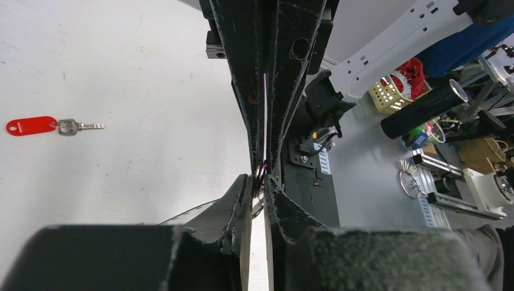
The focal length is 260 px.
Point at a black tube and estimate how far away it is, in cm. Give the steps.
Position in the image: (443, 98)
Endpoints: (417, 99), (428, 120)
Size in pixels = sqrt((428 - 417)**2 + (120 - 99)**2) = 24 px
Actual size ~ 6.6 cm
Depth = focal length * actual size / size in pixels = 260 * 6.6 / 24 = 71.5 cm
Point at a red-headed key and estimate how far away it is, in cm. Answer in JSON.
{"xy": [23, 127], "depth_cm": 31.8}
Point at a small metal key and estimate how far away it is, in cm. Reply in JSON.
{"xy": [68, 127], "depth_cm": 34.5}
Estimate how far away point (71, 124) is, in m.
0.35
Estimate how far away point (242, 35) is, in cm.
12.3
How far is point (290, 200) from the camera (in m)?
0.10
